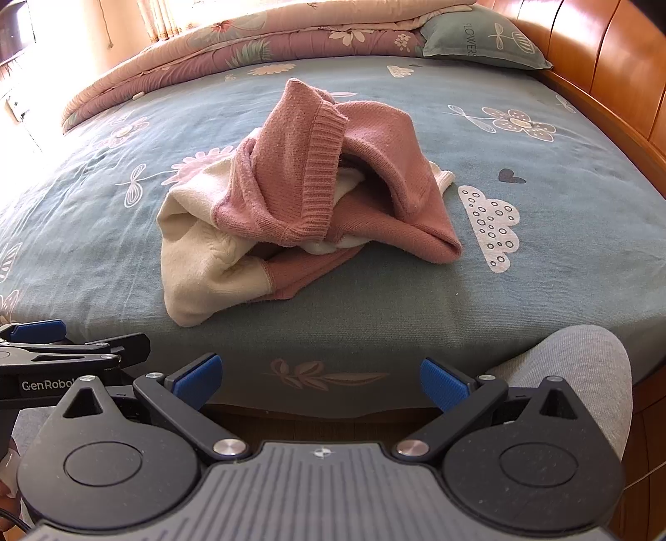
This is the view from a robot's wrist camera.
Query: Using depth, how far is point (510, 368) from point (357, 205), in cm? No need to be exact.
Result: roughly 19 cm
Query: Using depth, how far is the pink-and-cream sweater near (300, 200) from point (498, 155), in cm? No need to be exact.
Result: roughly 35 cm
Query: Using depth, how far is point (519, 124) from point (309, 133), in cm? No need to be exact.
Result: roughly 52 cm
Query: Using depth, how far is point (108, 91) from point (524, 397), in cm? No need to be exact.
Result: roughly 160 cm
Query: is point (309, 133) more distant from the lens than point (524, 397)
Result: yes
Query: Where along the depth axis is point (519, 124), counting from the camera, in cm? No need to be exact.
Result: roughly 46 cm
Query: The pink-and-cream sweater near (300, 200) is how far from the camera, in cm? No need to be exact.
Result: roughly 21 cm
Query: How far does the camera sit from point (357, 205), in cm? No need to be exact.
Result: roughly 24 cm
